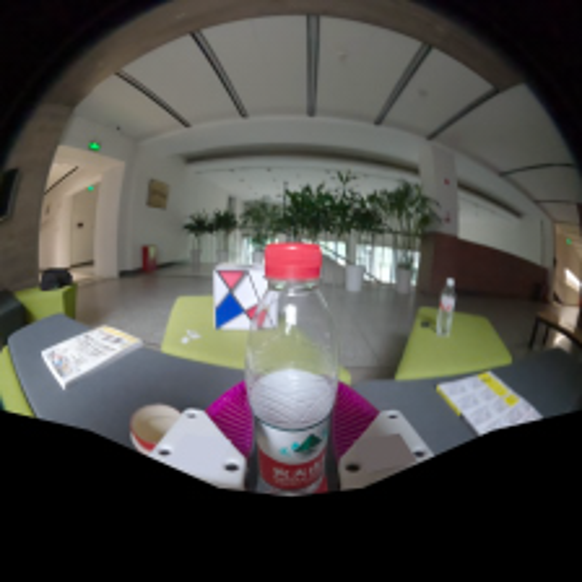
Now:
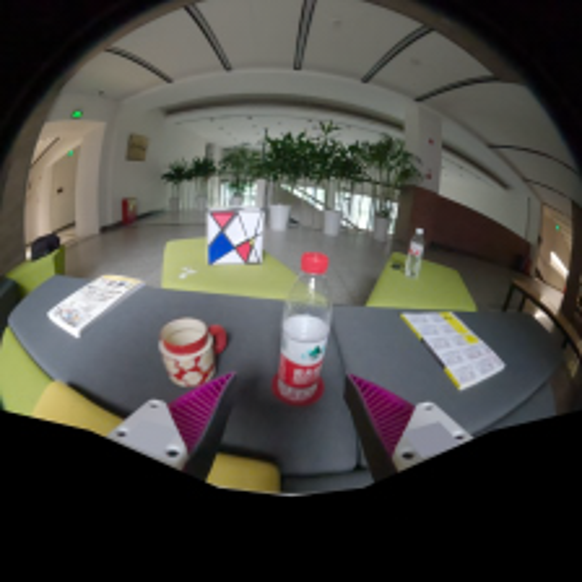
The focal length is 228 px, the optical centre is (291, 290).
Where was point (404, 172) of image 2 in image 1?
[423, 219]
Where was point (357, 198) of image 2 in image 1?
[378, 251]
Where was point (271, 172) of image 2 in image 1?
[291, 227]
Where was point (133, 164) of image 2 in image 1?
[154, 211]
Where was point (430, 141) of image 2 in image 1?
[445, 181]
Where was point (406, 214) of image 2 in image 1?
[428, 262]
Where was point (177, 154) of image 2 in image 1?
[199, 205]
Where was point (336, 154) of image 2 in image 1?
[355, 205]
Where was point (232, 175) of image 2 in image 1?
[253, 229]
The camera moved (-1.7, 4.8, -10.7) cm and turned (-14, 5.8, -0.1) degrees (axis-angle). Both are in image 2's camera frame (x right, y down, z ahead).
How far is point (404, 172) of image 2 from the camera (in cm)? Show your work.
In image 1: (423, 219)
Lens distortion: too large to triangulate
Depth ≈ 320.8 cm
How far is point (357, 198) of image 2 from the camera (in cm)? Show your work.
In image 1: (378, 251)
Lens distortion: too large to triangulate
Depth ≈ 489.8 cm
